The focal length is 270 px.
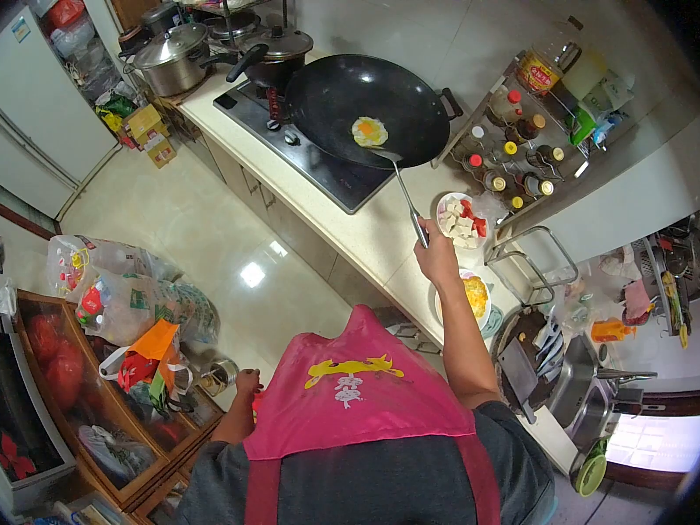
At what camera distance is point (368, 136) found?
74.7 centimetres

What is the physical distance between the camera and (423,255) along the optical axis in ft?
1.609

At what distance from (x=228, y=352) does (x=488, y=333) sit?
1.323m

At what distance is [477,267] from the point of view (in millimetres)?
796

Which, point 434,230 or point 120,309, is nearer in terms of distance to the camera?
point 434,230

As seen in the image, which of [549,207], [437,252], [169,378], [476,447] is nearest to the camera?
[476,447]

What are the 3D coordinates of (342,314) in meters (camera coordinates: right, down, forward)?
(-0.040, 0.286, 1.470)

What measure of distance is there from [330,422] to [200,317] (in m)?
1.203

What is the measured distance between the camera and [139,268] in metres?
1.067

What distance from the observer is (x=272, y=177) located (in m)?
0.754

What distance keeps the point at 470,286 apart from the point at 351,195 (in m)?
0.437

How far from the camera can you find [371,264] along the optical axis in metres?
0.731

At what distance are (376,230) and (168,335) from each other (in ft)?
2.814

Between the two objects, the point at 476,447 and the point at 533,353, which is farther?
the point at 533,353

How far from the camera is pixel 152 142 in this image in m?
1.314

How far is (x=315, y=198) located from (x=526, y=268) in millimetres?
773

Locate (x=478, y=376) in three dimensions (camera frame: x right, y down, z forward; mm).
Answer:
(223, 193, 393)

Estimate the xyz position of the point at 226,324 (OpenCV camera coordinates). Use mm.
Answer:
(-697, 349, 1386)

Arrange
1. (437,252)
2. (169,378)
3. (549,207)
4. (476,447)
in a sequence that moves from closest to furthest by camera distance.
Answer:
(476,447), (437,252), (549,207), (169,378)

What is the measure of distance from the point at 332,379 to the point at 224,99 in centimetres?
103.0

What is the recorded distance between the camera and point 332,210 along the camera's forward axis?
75.4 centimetres

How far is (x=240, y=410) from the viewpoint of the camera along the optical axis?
1.720 ft

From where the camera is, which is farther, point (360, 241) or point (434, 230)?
point (360, 241)
